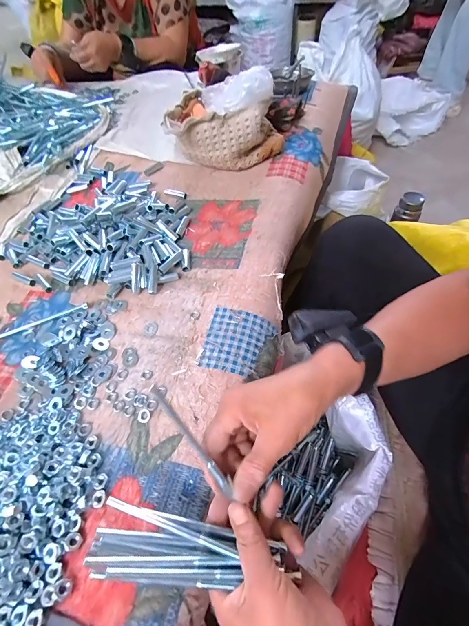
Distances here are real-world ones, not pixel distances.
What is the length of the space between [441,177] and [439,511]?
5.457 feet

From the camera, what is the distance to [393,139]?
159.2 centimetres

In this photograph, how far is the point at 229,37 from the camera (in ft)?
6.30

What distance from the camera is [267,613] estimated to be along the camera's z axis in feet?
0.69

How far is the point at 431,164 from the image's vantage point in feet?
5.21

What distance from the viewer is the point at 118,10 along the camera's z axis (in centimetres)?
102.8

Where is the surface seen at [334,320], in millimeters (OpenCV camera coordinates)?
(103, 7, 332)

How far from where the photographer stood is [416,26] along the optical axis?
79.96 inches

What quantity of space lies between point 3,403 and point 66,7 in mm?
1297

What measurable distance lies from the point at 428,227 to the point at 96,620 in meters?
0.76

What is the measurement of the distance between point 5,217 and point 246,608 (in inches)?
27.47

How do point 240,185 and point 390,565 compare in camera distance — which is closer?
point 390,565

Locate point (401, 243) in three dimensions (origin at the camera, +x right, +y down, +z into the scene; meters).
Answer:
(0.257, -0.107, 0.495)

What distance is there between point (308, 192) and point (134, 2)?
95.4 cm

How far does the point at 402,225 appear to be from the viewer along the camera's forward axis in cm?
68.8

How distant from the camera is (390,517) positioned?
17.01 inches

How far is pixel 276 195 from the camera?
1.786ft

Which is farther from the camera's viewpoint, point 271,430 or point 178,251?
point 178,251

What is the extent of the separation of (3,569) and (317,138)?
780 mm

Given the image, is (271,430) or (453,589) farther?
(453,589)

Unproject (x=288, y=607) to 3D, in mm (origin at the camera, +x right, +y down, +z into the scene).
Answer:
(35, 194, 212)

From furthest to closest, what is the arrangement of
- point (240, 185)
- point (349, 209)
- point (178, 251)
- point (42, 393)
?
point (349, 209) → point (240, 185) → point (178, 251) → point (42, 393)

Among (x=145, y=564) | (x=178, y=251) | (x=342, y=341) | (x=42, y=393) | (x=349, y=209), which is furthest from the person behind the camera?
(x=349, y=209)
